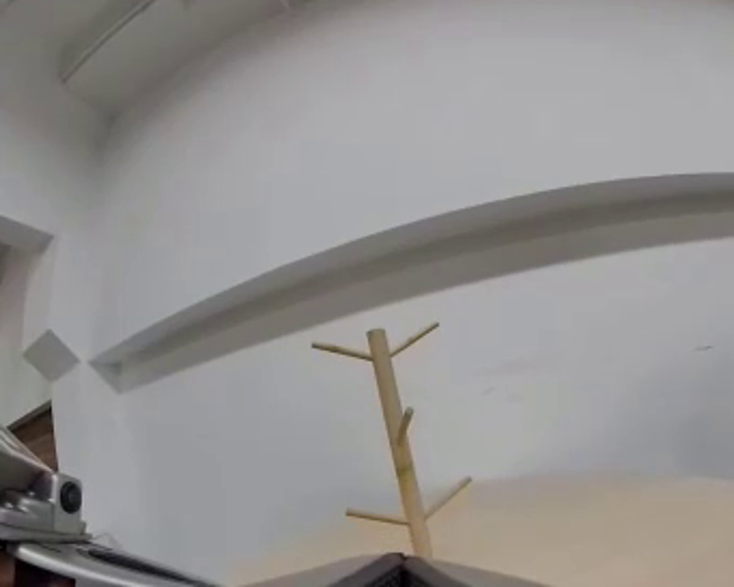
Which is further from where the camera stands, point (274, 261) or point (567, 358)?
point (274, 261)

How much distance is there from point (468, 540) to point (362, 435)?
1.714ft

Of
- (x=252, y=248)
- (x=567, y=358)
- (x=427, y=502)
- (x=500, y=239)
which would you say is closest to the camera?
(x=427, y=502)

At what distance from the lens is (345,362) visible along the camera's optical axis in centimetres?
98.7

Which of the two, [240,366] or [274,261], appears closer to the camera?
[274,261]

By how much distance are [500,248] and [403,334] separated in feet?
1.271

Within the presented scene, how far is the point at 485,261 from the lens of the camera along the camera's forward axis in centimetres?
94.3

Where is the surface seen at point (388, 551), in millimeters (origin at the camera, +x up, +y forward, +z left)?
(-438, 440, -29)

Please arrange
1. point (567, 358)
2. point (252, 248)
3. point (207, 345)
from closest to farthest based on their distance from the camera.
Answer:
1. point (567, 358)
2. point (252, 248)
3. point (207, 345)

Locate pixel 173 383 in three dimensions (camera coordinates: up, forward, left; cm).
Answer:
(-32.7, 120.7, 79.9)

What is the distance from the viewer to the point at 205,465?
3.452 ft

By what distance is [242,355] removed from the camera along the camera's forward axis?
1.123 meters

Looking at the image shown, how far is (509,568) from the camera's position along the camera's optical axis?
0.287 metres

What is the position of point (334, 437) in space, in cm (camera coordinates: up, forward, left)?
(-43.4, 92.4, 10.6)

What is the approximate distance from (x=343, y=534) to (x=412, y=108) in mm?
1225

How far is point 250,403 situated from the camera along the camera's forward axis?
3.467 ft

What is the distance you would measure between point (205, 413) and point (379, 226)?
912 millimetres

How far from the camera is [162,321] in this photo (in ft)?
3.693

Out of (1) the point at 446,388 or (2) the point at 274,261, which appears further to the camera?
(2) the point at 274,261

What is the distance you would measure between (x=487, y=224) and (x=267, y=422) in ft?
3.065

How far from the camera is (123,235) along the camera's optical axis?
4.507ft

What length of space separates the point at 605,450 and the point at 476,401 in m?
0.395

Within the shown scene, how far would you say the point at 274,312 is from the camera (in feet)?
3.696
